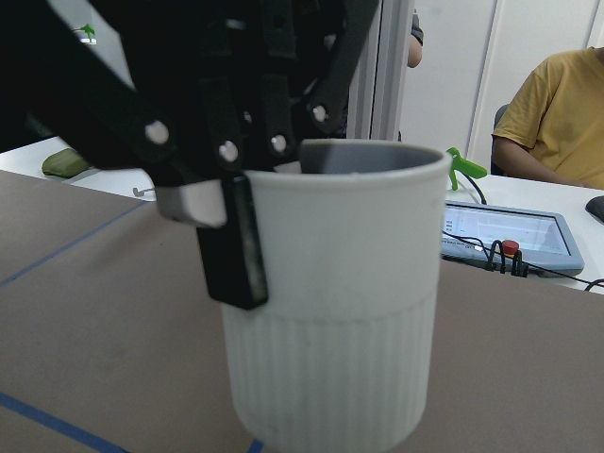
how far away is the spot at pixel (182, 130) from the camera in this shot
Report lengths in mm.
127
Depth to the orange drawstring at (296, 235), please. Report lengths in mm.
not in this picture
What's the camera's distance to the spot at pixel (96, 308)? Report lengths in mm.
510
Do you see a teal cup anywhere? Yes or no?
no
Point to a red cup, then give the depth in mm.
no red cup in this image
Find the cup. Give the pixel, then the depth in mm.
(329, 322), 138 millimetres
